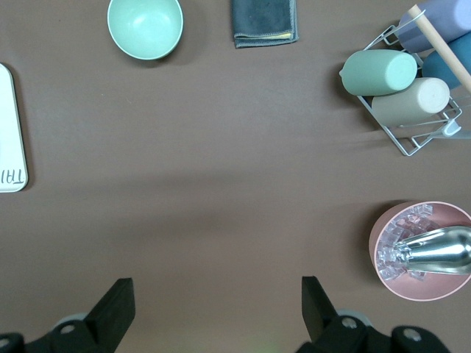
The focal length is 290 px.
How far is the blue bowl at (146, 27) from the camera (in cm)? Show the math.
True size ≈ 13.1 cm
Edge pixels: (109, 30), (182, 30)
Apparent size = 182 - 109 = 73 px
Depth = focal length * true size / apparent size = 290 * 13.1 / 73 = 52.0 cm
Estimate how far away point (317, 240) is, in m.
0.616
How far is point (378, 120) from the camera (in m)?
0.525
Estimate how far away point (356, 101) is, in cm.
57.0
